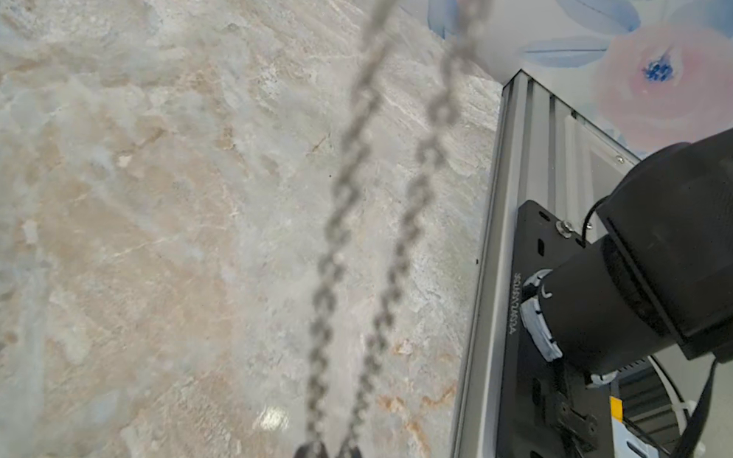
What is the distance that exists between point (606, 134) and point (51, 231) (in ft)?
1.79

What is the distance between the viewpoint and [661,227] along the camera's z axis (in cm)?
24.7

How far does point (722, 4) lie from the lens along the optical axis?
1.495 ft

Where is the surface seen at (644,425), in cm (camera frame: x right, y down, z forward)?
(17.1, 11.2, 33.3)

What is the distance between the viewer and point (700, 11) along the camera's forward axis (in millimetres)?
463

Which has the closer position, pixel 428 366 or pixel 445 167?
pixel 428 366

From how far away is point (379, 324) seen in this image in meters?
0.26

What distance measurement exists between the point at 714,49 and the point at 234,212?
48.2 cm

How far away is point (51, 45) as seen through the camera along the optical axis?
0.785ft

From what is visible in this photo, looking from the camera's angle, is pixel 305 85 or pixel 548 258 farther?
pixel 548 258

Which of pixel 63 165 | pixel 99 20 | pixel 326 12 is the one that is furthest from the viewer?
pixel 326 12

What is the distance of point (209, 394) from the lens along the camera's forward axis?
0.20 m

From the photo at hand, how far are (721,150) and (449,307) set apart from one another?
151mm

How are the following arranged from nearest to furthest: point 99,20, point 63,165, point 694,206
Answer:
point 63,165 → point 694,206 → point 99,20

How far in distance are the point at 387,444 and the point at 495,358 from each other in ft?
0.30

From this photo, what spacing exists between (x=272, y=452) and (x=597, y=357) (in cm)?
19.0

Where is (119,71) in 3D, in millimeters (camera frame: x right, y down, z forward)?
(-135, -80, 254)

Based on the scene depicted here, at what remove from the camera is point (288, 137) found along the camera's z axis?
298 millimetres

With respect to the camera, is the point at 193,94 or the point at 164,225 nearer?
the point at 164,225

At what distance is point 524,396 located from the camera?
280 mm

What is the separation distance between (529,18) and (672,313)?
1.146ft

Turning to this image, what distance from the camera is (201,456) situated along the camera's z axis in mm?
188

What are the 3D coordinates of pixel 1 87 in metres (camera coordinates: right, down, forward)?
(-0.171, -0.062, 0.214)
